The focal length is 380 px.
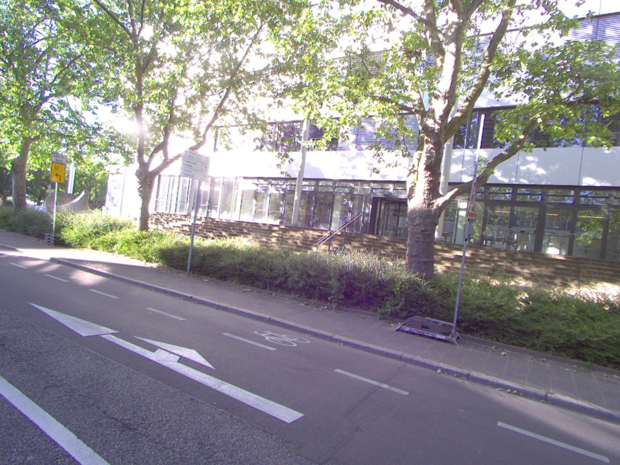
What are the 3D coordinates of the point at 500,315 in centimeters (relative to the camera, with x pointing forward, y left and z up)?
(742, -367, -154)

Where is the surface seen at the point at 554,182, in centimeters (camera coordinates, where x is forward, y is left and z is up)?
(1798, -1131, 223)

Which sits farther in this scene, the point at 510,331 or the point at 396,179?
the point at 396,179

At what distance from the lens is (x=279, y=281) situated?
9.73m

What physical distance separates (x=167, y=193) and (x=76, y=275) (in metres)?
23.6

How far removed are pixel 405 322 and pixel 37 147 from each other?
2201 cm

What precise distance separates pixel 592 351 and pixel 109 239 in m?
14.2

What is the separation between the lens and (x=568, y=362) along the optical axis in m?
6.59

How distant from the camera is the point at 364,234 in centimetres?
1832

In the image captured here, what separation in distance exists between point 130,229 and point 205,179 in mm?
4549

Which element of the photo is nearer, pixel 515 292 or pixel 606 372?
pixel 606 372

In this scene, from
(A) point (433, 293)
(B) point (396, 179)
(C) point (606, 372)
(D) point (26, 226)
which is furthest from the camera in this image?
(B) point (396, 179)

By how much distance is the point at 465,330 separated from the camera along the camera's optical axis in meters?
7.67

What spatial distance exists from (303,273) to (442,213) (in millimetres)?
3550

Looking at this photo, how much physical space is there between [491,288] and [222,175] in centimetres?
2288

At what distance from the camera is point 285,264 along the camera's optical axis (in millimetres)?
10159

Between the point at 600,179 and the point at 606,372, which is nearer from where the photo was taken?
the point at 606,372

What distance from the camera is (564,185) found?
17.8 meters

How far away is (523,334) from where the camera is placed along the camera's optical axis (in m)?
7.30

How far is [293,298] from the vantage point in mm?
9439

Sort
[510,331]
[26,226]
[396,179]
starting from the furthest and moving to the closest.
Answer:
1. [396,179]
2. [26,226]
3. [510,331]

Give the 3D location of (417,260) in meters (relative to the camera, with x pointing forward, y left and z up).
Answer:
(8.67, -2.43, -0.62)

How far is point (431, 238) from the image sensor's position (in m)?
8.65
